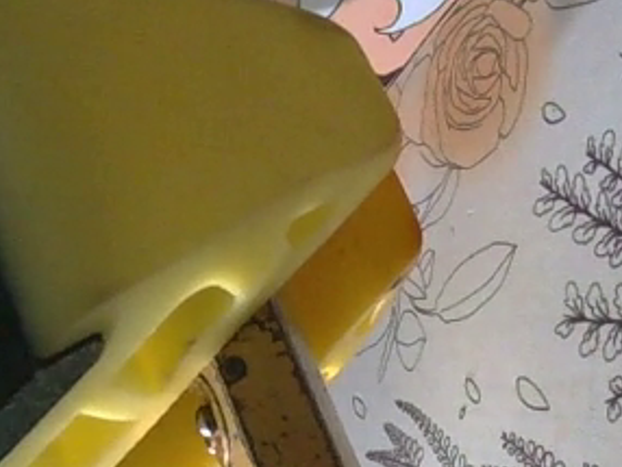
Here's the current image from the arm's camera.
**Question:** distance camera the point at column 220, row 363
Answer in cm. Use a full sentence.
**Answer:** The point at column 220, row 363 lies at roughly 7.5 cm from the camera.

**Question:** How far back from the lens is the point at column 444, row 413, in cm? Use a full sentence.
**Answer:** Seen from the camera, the point at column 444, row 413 lies at a depth of 12.7 cm.

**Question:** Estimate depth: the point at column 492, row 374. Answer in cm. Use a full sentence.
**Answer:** Relative to the camera, the point at column 492, row 374 sits at a depth of 11.7 cm.

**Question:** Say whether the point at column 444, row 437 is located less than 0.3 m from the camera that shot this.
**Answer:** Yes

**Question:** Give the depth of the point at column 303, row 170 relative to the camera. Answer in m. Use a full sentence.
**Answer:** Measured from the camera, the point at column 303, row 170 is 0.069 m away.

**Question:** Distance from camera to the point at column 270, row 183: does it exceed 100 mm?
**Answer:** No

